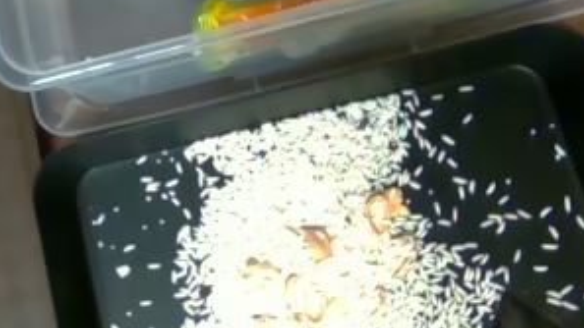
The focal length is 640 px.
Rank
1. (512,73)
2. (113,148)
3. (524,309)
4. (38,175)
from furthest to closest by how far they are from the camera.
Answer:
(512,73)
(113,148)
(38,175)
(524,309)

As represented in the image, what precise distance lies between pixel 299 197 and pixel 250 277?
48 millimetres

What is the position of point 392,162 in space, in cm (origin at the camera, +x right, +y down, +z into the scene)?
(4.9, -0.2, 34.4)

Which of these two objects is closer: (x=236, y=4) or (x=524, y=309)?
(x=524, y=309)

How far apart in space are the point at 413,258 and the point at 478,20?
12.6 centimetres

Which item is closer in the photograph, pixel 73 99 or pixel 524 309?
pixel 524 309

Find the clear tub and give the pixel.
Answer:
[52, 18]

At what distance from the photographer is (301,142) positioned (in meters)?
0.343

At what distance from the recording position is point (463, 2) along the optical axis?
0.314 meters

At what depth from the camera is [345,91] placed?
13.31 inches

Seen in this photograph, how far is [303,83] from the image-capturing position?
13.00 inches

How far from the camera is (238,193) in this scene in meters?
0.339

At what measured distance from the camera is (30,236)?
1.087 feet

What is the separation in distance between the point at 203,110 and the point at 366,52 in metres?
0.091

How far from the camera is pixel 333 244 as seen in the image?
338 millimetres

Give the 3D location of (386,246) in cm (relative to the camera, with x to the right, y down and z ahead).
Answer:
(4.5, 4.1, 33.9)

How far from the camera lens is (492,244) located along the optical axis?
342mm

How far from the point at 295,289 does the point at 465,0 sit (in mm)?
161
